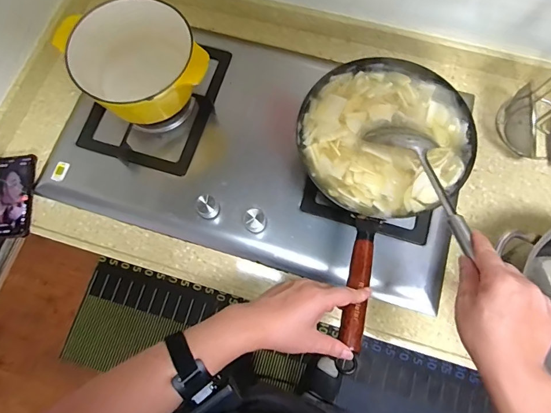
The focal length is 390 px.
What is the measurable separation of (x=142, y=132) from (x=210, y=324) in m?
0.46

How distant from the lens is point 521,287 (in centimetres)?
37.7

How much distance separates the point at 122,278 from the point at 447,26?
1353 mm

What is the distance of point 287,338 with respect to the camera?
1.490 ft

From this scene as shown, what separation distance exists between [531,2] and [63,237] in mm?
919

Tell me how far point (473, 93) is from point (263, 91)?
0.43 metres

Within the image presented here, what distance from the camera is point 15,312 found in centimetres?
148.5

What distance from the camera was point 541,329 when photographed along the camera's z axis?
0.37 metres

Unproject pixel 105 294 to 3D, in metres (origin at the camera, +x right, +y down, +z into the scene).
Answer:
(-0.655, 0.334, 1.486)

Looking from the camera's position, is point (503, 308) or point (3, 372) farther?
point (3, 372)

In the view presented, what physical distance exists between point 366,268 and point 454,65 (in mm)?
527

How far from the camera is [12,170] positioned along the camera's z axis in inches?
29.00

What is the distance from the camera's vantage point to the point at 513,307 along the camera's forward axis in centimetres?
37.2

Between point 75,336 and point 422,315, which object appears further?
point 75,336

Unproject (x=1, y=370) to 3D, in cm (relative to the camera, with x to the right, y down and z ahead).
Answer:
(-97.9, 58.3, 138.8)

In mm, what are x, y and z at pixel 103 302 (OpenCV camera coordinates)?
(-655, 365, 1478)

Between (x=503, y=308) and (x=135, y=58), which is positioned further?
(x=135, y=58)

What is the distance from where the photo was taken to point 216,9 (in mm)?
788

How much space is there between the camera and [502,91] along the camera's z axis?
2.595 feet

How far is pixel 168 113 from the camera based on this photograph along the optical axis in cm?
68.0

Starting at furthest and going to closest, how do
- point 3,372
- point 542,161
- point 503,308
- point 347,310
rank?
point 3,372 > point 542,161 > point 347,310 > point 503,308

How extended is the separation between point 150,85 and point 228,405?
22.14 inches

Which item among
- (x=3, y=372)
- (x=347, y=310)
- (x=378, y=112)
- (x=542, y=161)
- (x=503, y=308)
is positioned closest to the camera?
(x=503, y=308)
